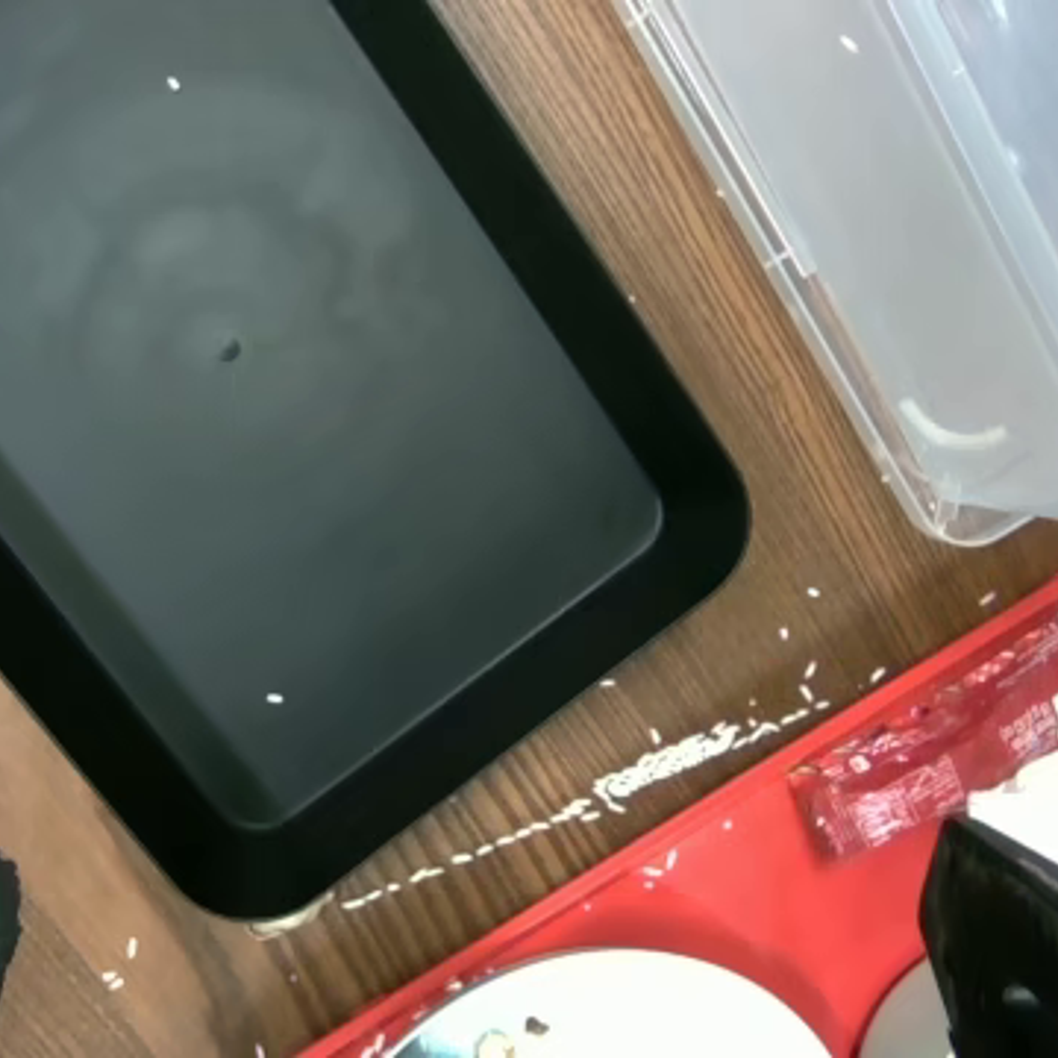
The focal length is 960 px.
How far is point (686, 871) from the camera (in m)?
0.31
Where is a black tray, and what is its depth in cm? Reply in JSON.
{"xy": [145, 268], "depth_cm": 27.5}
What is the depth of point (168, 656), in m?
0.28
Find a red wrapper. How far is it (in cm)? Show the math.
Position in the image: (1044, 689)
Endpoints: (943, 676), (991, 787)
Span in pixels = sqrt((991 - 943)^2 + (787 - 676)^2) = 121 px
Actual span ≈ 3.8 cm
Distance = focal length * actual span / span in pixels = 960 * 3.8 / 121 = 30.1 cm
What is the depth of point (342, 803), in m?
0.29
